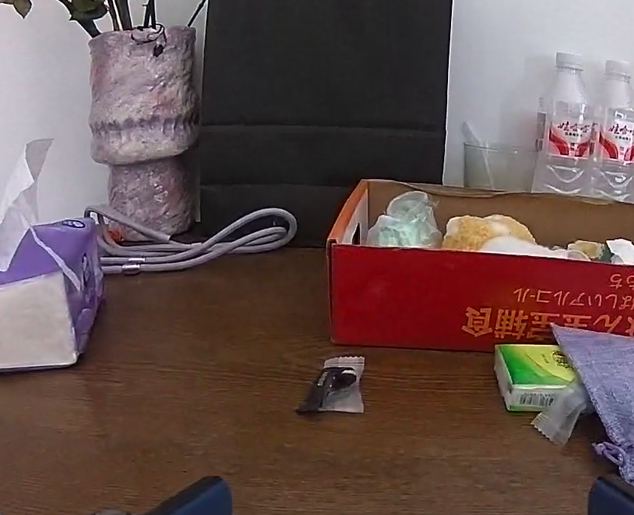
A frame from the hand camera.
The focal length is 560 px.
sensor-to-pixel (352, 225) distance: 44 cm
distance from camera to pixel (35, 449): 26 cm
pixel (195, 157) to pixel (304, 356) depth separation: 28 cm
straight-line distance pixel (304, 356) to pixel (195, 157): 36 cm
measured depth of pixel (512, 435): 27 cm
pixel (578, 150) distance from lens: 57 cm
